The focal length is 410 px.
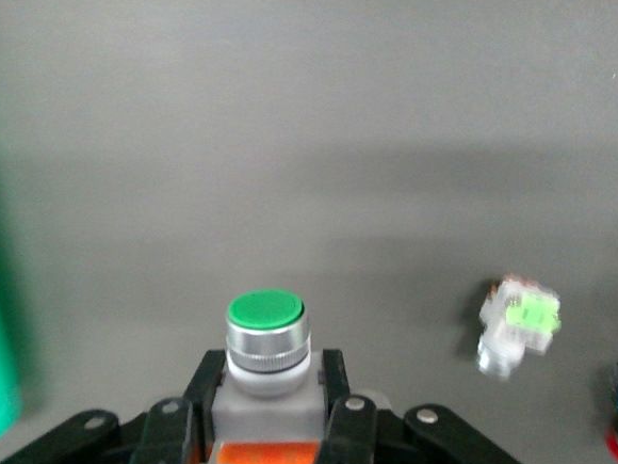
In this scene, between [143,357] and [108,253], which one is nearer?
[108,253]

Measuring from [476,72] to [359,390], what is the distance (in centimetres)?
24.6

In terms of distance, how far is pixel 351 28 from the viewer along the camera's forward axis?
24.1 cm

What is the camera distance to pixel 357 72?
0.818 feet

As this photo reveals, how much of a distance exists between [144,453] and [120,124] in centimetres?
22.8

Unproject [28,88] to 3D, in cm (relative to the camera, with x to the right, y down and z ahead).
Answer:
(-18.0, -9.2, 25.9)

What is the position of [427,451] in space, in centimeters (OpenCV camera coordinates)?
(2.9, 5.4, 10.1)

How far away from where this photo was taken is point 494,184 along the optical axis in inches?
10.62

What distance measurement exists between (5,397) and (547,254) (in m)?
0.41

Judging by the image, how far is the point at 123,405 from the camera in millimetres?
347

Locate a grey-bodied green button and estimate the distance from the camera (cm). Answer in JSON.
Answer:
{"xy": [264, 348], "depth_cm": 12.3}

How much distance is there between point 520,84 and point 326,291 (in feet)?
0.60

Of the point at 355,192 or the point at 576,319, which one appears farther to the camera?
the point at 576,319

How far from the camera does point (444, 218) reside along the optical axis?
27.9 centimetres

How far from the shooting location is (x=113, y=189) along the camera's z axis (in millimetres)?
280

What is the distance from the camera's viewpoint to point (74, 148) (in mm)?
271

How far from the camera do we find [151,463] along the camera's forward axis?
8.7 centimetres

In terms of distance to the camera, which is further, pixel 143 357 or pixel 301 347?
pixel 143 357
